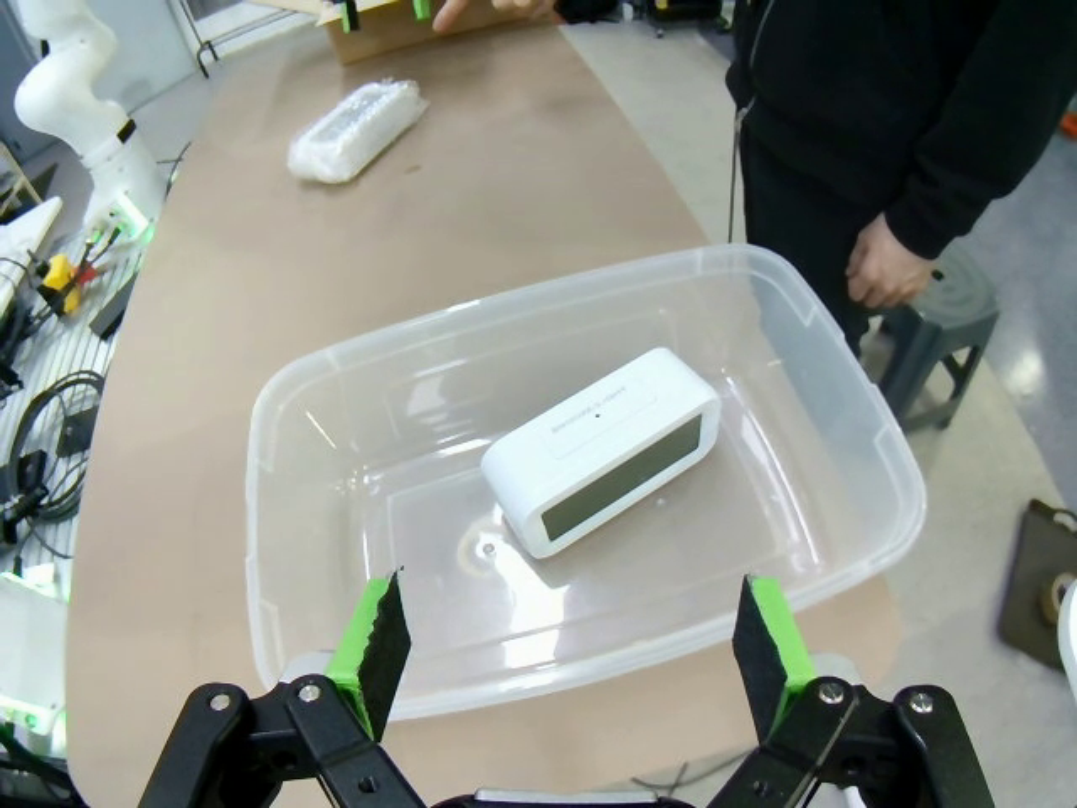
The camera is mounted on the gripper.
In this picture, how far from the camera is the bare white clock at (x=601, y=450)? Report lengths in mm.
319

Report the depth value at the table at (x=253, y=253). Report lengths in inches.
22.7

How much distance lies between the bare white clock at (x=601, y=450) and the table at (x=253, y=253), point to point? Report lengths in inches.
18.1

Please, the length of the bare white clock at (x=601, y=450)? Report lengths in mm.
132

